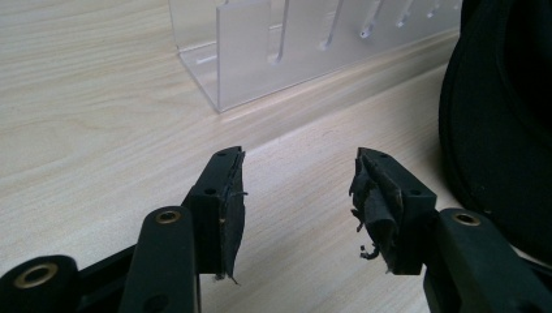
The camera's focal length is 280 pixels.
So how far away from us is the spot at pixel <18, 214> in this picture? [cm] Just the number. 12.7
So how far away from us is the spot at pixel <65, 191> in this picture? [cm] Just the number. 13.6
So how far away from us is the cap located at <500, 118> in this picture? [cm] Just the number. 15.4
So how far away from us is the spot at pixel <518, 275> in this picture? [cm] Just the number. 5.1
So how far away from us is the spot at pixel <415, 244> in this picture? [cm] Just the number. 7.5
